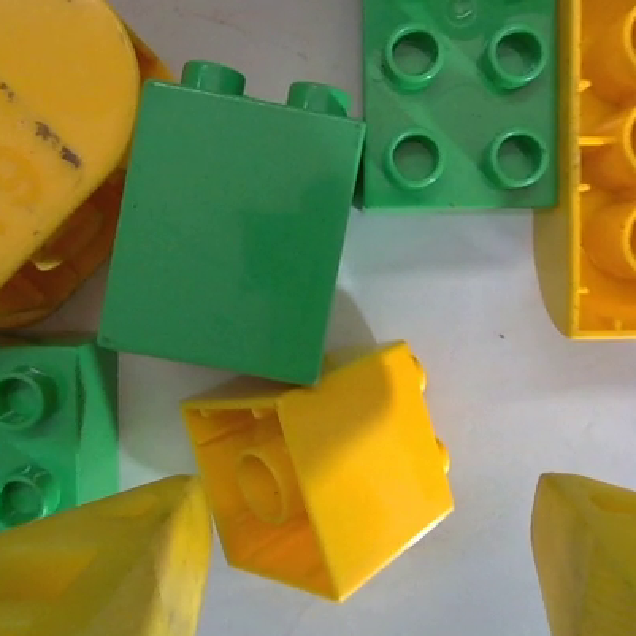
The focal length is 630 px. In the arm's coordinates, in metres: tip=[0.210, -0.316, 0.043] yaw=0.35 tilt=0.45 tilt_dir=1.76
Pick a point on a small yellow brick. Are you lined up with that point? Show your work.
Small yellow brick: pixel (321, 489)
Spot straight below the gripper: (371, 507)
Error right in the picture ~ -0.008 m
Error up in the picture ~ 0.005 m
Picture right, in the arm's axes = (cos(yaw), sin(yaw)) = (cos(0.35), sin(0.35)) = (0.939, 0.343)
Picture up, in the arm's axes = (-sin(yaw), cos(yaw)) = (-0.343, 0.939)
Move = error right * picture right + error up * picture up = -0.008 * (0.939, 0.343) + 0.005 * (-0.343, 0.939) = (-0.009, 0.002) m
Goal = tip + move = (0.210, -0.316) + (-0.009, 0.002) = (0.201, -0.314) m
Length of the move = sqrt((-0.009)**2 + 0.002**2) = 0.009 m
Lined up (within 0.02 m)? 0.009 < 0.02, so yes
